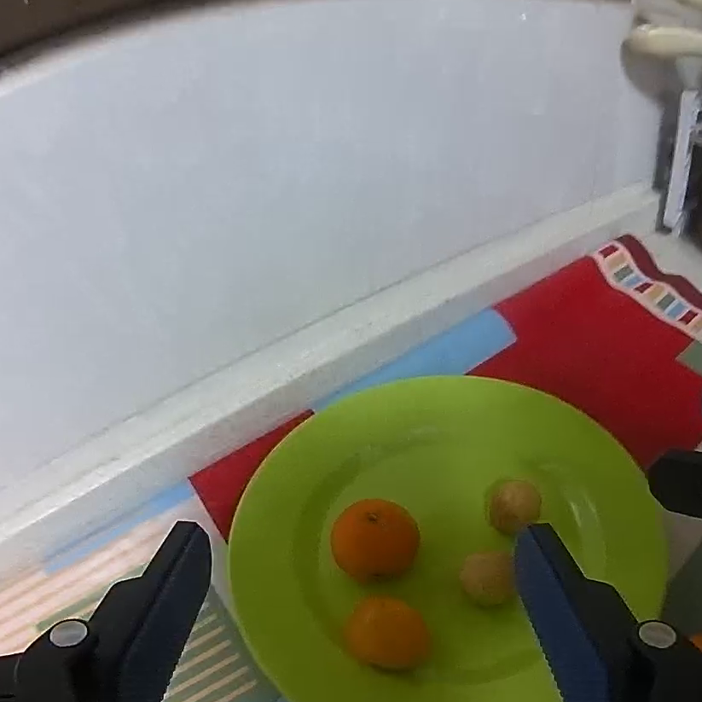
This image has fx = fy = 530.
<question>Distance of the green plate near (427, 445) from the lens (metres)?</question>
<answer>I'd estimate 0.298 metres.</answer>
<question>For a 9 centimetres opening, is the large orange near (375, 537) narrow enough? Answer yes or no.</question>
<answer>yes</answer>
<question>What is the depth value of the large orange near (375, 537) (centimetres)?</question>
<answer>22.7 centimetres or so.</answer>
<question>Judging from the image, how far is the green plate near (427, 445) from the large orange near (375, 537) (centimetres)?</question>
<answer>It's about 8.5 centimetres.</answer>
